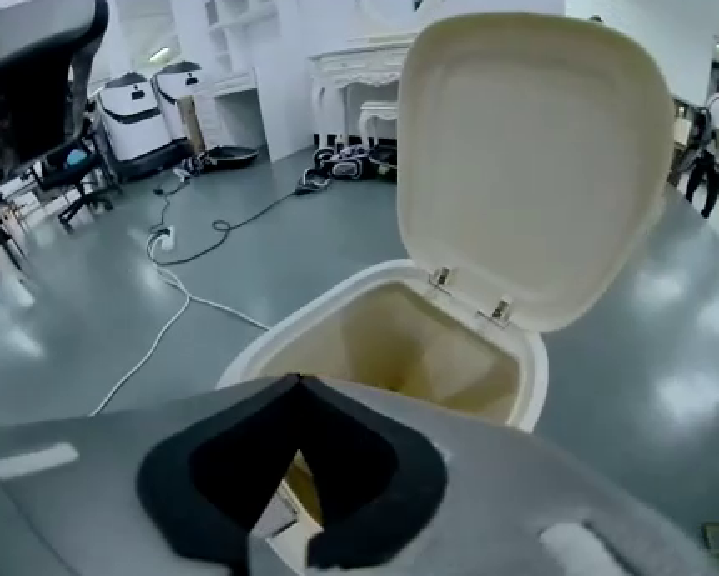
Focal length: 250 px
In camera coordinates, pixel (211, 106) has a depth of 1.596 meters.
In this image, the depth of pixel (442, 242) is roughly 0.258 meters.
Of pixel (189, 252) and pixel (226, 149), the one with the larger depth is pixel (226, 149).
The real-world distance between pixel (337, 221) and pixel (442, 242) is approximately 0.897 meters.
The distance of pixel (204, 107) from pixel (226, 149) is about 0.540 meters.
Pixel (189, 252) and pixel (299, 271) are 0.546 meters apart.
Of pixel (299, 271) and pixel (204, 107), the more distant from the viewpoint is pixel (204, 107).
